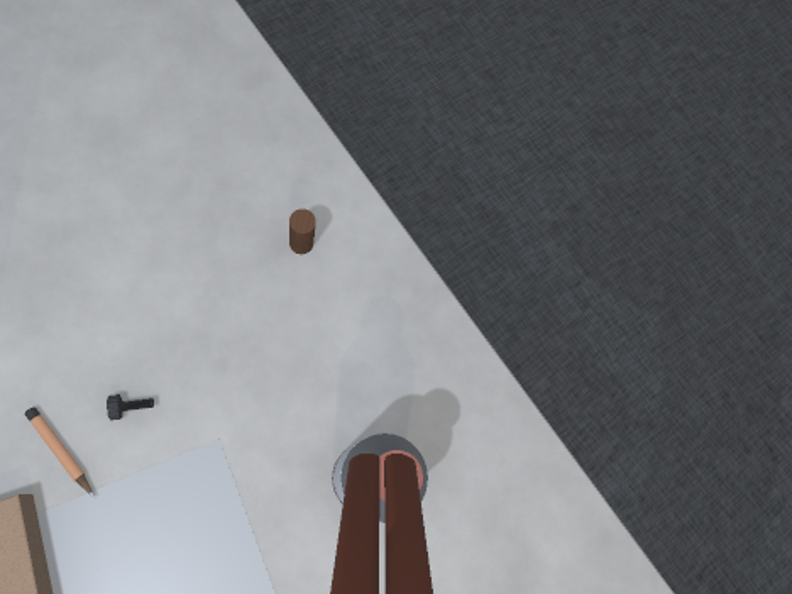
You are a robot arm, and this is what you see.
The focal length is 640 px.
### For alignment with the pen, what lateral step should the arm take? Use cm. Round it.
Left 24 cm

### Specify the displacement of the fingertips to the surface at 166,466, resolved along the gripper's left-right, up-down and forward-back axes. Use cm. Round it.
Left 17 cm; down 21 cm; forward 33 cm

### Is the cylinder inside 20 cm of the manipulator's finger tips?
No

### need to line up on the surface at 11,584, how much each way
Use cm. Round it.
Left 25 cm; down 26 cm

### By how much, and which way, is the bolt seen at 121,407 off to the side of the gripper? Use cm. Round it.
Left 20 cm

### How far forward, along the gripper's axis, is the surface at 398,313 from the tips of the jaws? Use cm. Round it.
About 42 cm

### The gripper must shift which way to line up with the surface at 398,313, left or right?
Right

